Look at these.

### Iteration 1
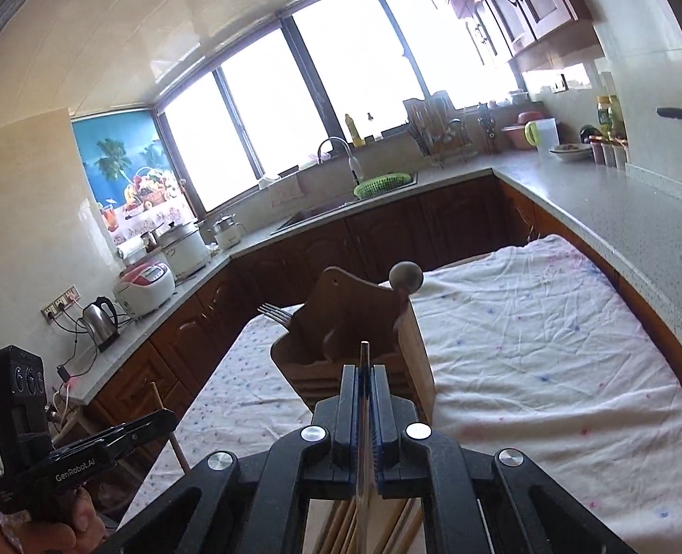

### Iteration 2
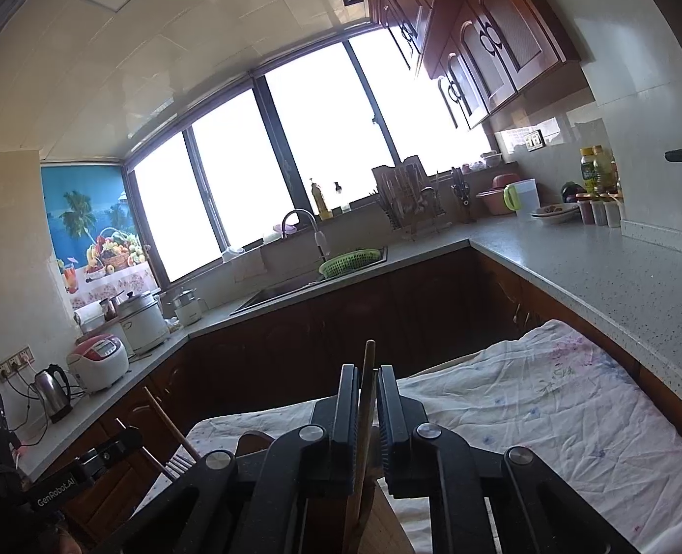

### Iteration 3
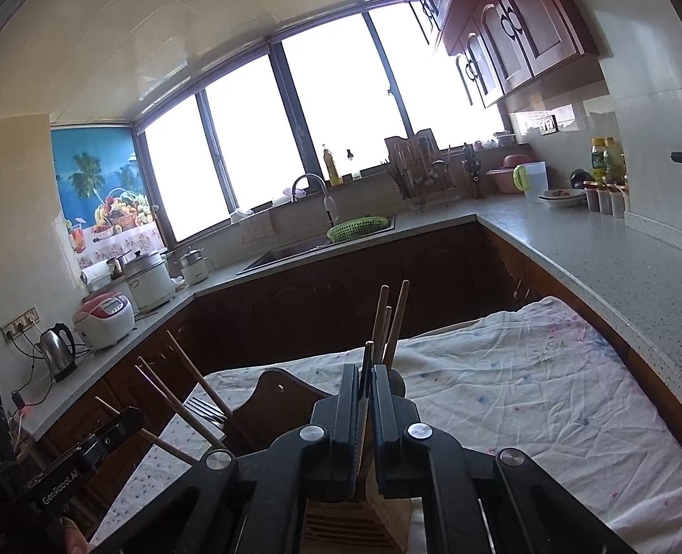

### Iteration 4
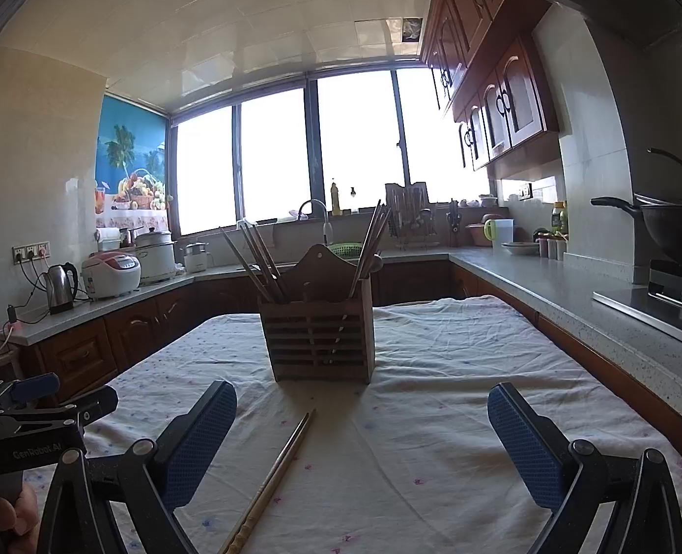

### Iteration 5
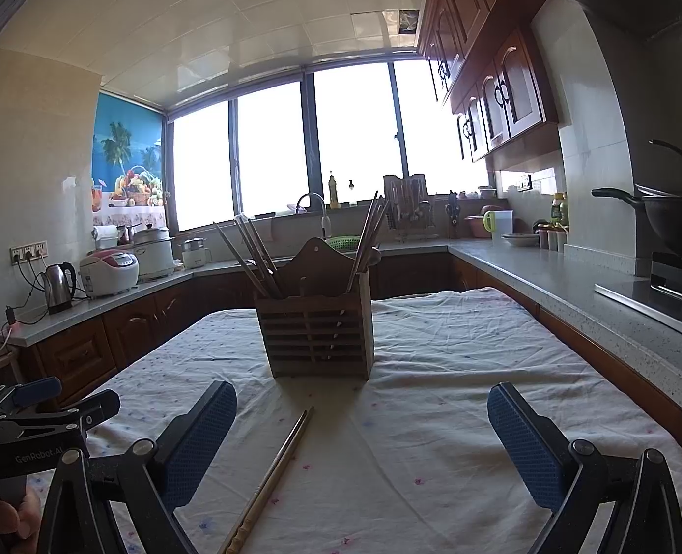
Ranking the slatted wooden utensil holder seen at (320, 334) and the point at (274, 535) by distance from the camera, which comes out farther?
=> The slatted wooden utensil holder seen at (320, 334)
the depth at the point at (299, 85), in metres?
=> ~2.07m
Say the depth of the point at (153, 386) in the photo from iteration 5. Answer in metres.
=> ~0.39m
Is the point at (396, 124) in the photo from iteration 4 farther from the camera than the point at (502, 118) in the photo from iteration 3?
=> Yes
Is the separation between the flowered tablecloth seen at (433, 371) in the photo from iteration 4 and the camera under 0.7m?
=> Yes
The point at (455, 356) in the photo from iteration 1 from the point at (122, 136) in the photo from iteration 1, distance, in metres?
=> ~2.53m
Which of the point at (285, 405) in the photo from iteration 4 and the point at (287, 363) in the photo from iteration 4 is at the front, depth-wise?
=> The point at (285, 405) in the photo from iteration 4
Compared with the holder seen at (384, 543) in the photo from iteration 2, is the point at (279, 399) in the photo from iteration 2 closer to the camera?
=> No
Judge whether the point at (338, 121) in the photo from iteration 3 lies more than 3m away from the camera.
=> No
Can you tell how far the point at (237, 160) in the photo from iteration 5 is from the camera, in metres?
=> ~2.23m
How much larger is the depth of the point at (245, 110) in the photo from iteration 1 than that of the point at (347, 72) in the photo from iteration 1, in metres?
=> ~0.27m
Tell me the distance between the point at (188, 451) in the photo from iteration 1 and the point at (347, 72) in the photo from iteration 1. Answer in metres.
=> ~2.10m
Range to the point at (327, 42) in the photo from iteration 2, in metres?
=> ~1.60m
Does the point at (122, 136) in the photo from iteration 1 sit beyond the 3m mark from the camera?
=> No
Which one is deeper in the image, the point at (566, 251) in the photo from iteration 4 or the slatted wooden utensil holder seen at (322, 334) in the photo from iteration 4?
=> The point at (566, 251) in the photo from iteration 4
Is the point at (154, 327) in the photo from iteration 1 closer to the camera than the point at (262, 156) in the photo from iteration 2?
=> Yes
